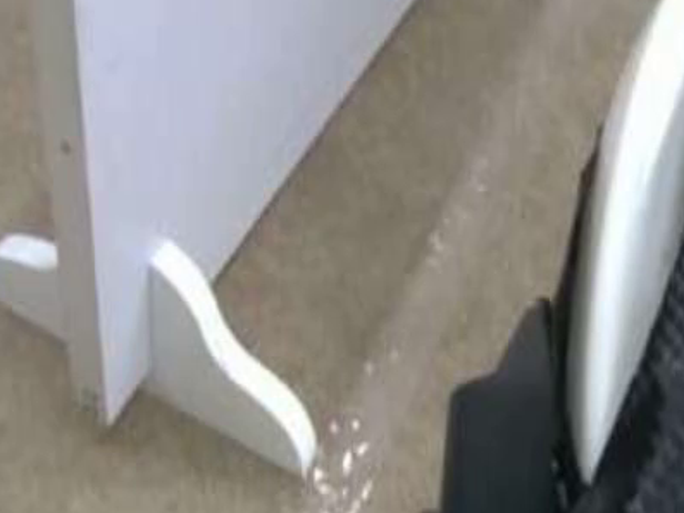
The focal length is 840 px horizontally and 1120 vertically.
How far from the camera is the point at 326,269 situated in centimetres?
79.3

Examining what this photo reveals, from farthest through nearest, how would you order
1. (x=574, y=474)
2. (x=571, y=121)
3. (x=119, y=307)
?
(x=571, y=121)
(x=119, y=307)
(x=574, y=474)

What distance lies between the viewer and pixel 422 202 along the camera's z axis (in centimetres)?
87.2

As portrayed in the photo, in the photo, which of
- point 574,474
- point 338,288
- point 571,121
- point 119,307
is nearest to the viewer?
point 574,474

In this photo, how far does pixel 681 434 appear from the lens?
0.321 feet

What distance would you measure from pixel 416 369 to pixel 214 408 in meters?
0.186

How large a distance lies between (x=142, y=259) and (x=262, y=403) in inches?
4.40

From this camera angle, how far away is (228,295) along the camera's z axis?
0.749m

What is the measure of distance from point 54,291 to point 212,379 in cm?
13.3

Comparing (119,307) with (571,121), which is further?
(571,121)

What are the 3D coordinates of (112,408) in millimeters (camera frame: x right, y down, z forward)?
(-156, 81, 626)

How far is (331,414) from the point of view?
70.1 cm

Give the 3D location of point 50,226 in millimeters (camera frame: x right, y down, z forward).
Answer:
(-241, -17, 785)

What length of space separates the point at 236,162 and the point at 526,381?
0.602 m

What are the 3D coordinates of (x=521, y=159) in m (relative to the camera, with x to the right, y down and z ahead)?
(0.203, -0.083, 0.942)

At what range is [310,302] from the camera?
0.766 m

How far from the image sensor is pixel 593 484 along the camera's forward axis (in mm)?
102

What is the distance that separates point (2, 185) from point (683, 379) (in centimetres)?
79.8

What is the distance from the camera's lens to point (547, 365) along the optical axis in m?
0.121

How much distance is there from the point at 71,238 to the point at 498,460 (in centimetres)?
47.3

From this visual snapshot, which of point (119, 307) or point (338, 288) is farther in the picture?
point (338, 288)

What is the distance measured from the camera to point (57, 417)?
26.20 inches
